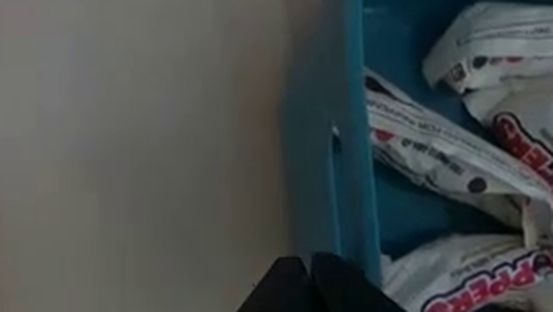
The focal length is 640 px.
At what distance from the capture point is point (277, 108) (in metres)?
0.177

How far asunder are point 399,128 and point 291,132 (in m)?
0.028

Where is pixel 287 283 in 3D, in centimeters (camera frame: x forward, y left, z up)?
(9.1, -0.1, -1.8)

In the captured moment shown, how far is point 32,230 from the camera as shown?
0.521 feet

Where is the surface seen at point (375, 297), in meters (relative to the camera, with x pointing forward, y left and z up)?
(0.087, -0.013, -0.019)

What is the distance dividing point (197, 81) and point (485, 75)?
0.250 feet

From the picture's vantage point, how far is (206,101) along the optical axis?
0.564 feet

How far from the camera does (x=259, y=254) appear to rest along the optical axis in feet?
0.574

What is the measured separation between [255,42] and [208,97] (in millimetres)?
20

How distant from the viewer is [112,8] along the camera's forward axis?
16.5 cm

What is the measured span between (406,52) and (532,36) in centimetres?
3.2

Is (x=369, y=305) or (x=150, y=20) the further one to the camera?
(x=150, y=20)

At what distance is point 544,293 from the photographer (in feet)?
0.553

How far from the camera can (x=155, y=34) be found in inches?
6.63

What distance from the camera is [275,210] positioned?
176mm

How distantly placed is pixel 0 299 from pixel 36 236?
0.018 m

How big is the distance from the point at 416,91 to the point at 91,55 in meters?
0.088

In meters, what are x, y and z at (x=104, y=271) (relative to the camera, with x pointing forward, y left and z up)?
(0.164, 0.045, -0.030)

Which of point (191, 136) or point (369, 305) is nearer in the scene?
point (369, 305)

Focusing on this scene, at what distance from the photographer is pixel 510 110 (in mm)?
173
